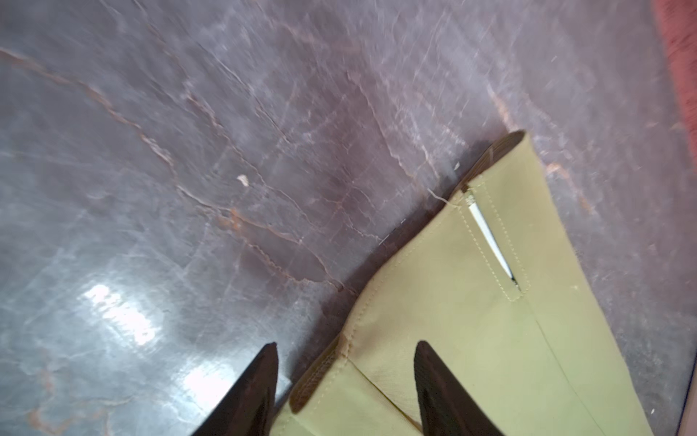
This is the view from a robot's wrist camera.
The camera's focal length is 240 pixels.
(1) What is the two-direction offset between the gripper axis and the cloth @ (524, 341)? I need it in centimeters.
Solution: It's 13.8cm to the right and 7.9cm down in the gripper's frame.
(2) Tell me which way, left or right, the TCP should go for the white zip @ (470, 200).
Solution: Confirmed: right.
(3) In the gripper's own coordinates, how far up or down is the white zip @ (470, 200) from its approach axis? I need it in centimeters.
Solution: It's 2.4cm up in the gripper's frame.
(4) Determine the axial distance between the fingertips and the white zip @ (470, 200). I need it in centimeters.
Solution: Close to 8.4cm.
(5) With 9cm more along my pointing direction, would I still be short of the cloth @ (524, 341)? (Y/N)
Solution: N.
